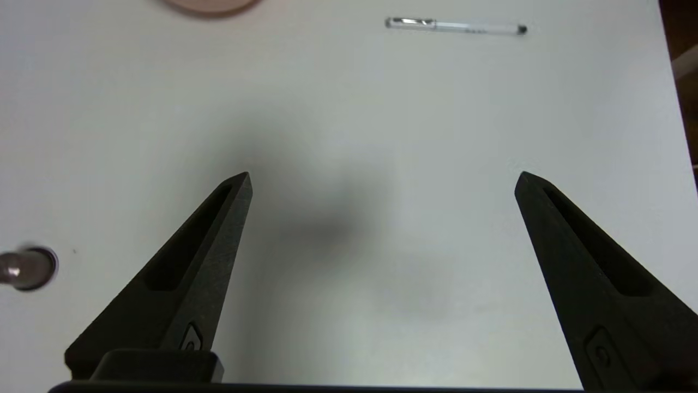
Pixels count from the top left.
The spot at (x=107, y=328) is 24 cm above the table.
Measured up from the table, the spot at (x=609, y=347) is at 23 cm.
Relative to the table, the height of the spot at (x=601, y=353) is 23 cm.
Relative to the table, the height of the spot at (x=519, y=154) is 0 cm.
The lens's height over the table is 31 cm.
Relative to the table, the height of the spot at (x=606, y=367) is 23 cm.
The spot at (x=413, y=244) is 0 cm above the table.
